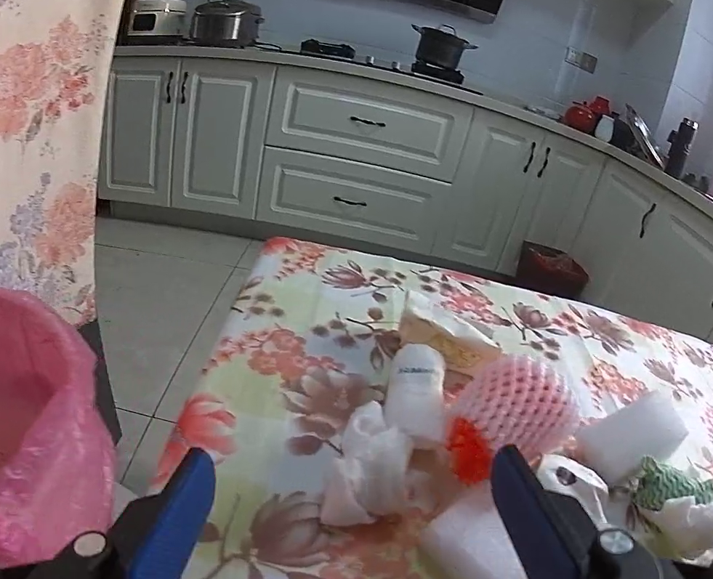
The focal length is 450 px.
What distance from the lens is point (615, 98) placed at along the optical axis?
1893 millimetres

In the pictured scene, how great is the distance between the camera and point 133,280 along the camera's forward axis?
4.816 ft

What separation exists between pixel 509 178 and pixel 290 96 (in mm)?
895

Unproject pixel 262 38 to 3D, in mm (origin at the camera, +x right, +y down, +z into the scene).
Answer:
(-447, -1229, 1902)

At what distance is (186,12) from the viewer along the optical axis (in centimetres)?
166.0

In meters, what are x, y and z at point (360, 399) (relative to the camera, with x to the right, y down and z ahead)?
(0.003, 0.083, 0.331)

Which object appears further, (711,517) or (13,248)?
(13,248)

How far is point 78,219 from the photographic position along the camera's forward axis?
1.809 feet

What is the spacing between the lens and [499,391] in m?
0.249

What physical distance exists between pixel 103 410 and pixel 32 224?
0.452 meters

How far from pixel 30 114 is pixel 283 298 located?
1.242 ft

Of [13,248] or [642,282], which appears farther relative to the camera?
[642,282]

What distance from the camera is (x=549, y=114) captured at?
1949 mm

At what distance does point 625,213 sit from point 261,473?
1606 millimetres

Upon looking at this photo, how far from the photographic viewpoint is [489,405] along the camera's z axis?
24.4 cm

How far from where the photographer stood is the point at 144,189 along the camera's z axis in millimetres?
1757
